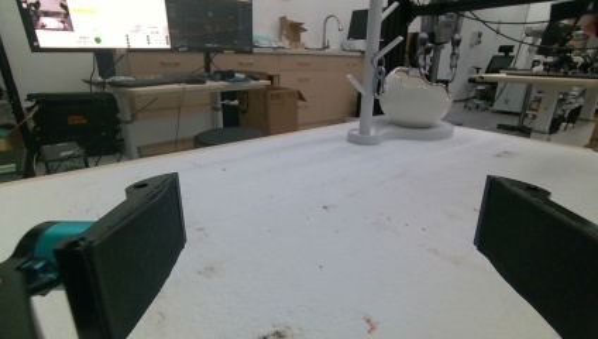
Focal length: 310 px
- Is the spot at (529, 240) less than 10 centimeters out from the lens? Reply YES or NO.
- YES.
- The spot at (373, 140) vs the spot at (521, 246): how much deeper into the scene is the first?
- 42.7 centimeters.
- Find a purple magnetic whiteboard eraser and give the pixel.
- Not in the image.
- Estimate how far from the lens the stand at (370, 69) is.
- 47.9 centimeters.
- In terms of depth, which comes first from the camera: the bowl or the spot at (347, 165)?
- The spot at (347, 165).
